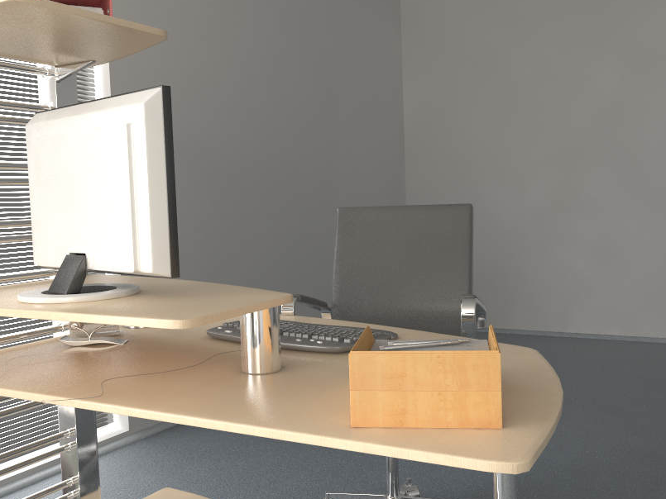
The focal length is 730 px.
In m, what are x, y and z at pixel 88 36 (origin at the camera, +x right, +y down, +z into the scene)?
(-0.55, -0.48, 1.65)

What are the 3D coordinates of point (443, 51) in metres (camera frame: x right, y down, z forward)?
(0.87, -1.55, 5.72)

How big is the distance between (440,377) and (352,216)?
1.55 m

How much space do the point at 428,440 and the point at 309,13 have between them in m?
4.07

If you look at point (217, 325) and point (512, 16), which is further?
point (512, 16)

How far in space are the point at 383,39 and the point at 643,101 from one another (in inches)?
76.7

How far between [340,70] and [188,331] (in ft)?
11.2

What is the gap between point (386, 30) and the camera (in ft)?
18.6

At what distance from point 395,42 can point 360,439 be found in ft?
16.9

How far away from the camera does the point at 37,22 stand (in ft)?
4.97

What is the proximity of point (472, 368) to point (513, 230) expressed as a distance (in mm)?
4635

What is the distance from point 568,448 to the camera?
10.0 feet

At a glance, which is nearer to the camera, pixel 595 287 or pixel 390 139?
pixel 595 287

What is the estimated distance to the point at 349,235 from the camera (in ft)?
8.51

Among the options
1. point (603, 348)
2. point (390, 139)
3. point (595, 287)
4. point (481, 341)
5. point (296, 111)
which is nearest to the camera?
point (481, 341)

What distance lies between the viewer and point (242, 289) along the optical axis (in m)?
1.59

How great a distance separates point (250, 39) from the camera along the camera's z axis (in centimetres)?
416

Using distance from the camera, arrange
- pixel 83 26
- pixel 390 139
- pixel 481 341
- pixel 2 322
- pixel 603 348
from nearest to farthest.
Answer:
pixel 481 341, pixel 83 26, pixel 2 322, pixel 603 348, pixel 390 139

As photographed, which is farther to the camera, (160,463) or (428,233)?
(160,463)

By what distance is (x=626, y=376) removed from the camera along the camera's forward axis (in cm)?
419

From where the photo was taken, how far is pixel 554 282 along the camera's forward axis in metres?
5.42

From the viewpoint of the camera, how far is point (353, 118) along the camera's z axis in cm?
521

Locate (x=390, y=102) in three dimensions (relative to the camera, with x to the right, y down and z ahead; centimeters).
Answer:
(45, -115, 572)
